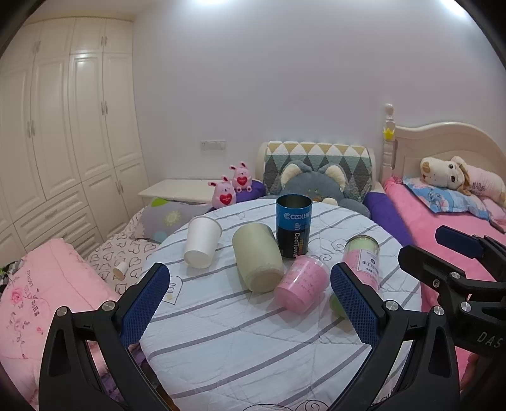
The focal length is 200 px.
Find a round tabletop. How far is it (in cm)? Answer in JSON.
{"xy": [253, 332], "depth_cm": 22.7}
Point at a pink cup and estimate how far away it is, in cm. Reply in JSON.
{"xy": [302, 286], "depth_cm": 23.8}
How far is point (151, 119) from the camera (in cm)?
163.7
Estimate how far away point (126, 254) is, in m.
1.064
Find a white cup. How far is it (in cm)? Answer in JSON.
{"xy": [202, 242], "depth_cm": 34.7}
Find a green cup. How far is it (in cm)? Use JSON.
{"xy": [257, 256], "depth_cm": 28.8}
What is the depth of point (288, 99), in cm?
113.9
